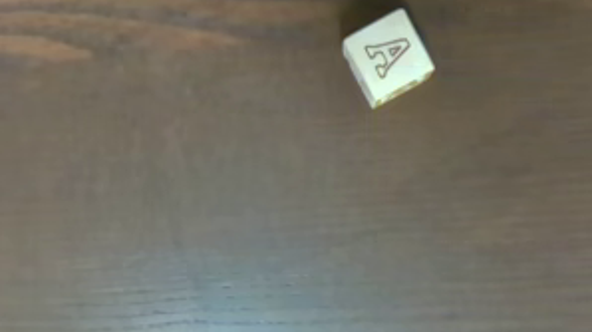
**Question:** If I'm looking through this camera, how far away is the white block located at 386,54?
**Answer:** 28 cm

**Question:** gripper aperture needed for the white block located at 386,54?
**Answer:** 3 cm

